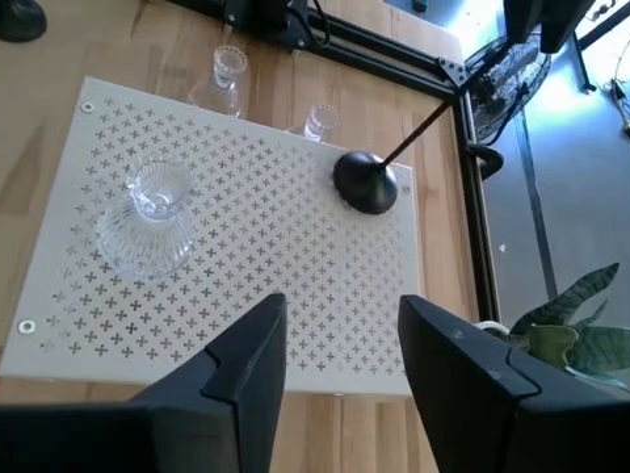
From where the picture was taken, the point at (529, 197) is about 2.190 m away.
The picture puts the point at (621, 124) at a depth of 2.864 m.
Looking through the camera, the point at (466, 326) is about 0.085 m away.
